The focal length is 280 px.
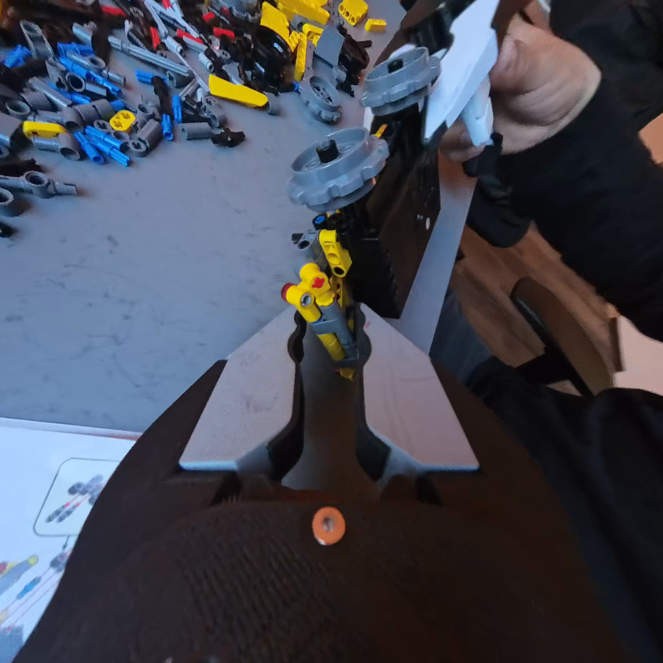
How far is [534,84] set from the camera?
199 millimetres

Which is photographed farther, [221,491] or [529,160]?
[529,160]

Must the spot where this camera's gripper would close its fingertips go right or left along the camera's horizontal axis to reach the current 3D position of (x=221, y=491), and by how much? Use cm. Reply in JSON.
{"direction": "left", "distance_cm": 2.3}

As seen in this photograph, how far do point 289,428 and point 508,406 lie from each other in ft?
0.987

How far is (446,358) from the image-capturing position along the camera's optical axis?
35.6 centimetres

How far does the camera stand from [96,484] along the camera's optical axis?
0.100 meters

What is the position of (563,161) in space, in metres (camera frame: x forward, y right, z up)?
(0.248, 0.207, 0.152)

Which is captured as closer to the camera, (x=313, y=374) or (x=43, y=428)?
(x=43, y=428)

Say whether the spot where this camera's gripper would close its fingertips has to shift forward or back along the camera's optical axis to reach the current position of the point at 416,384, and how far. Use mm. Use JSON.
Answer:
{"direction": "back", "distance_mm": 68}

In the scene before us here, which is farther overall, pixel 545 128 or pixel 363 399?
pixel 545 128

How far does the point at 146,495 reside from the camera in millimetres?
58

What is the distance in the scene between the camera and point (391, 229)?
13.2 centimetres

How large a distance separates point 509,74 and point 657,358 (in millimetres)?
2774

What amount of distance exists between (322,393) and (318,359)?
0.020m

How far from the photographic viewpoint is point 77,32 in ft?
0.484

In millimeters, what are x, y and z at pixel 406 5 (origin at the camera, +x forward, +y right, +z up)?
(434, 117, 509)

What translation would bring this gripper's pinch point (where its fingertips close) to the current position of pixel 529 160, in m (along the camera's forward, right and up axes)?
(0.105, 0.184, 0.143)

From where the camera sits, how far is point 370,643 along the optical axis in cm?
3.8

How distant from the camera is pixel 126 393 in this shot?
0.115m

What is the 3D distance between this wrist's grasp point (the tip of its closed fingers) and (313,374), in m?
0.041

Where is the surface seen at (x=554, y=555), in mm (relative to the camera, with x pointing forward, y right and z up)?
(50, 40, -40)

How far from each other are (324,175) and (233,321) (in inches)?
3.35

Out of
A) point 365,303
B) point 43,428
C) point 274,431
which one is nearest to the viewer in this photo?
point 274,431

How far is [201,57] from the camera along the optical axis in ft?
0.615

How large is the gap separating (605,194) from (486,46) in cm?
21.0

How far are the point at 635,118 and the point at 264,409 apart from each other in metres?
1.130

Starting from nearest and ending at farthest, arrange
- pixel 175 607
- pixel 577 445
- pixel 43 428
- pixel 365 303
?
1. pixel 175 607
2. pixel 43 428
3. pixel 365 303
4. pixel 577 445
